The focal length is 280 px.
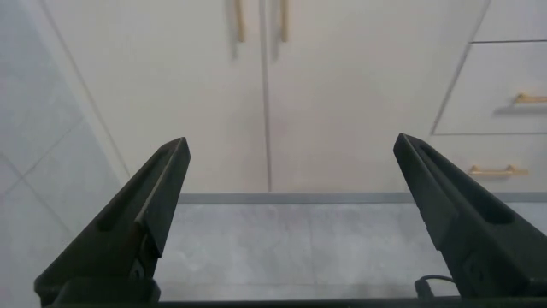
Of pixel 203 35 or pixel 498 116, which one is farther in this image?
pixel 498 116

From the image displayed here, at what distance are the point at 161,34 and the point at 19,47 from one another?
0.248 meters

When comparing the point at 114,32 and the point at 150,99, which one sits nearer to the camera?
the point at 114,32

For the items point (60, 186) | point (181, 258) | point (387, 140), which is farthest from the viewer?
point (181, 258)

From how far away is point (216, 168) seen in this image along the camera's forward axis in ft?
2.487

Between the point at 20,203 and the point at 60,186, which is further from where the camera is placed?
the point at 60,186

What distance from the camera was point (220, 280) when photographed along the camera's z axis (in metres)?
0.741

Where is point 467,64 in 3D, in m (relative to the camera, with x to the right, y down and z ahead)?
(0.399, -0.195, 0.557)

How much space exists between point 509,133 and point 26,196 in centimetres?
105.5

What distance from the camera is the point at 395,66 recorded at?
561mm

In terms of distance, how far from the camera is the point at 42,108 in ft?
1.772

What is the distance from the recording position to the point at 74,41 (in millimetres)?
538

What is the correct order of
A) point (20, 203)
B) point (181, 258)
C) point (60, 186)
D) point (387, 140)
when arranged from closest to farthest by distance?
1. point (20, 203)
2. point (60, 186)
3. point (387, 140)
4. point (181, 258)

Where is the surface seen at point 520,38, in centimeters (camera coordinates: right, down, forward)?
(48.0, -23.3, 52.3)

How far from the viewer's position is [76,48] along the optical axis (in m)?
0.546

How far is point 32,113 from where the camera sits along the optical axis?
0.521m

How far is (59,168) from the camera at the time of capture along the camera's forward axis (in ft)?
1.907

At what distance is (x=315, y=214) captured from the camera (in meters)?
0.889

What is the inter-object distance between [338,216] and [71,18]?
0.822 metres

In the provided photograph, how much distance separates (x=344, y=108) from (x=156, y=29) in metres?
0.416

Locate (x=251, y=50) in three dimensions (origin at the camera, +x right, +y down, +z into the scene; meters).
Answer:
(-0.038, -0.215, 0.546)

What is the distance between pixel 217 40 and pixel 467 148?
656mm

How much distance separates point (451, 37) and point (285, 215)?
62.8 cm
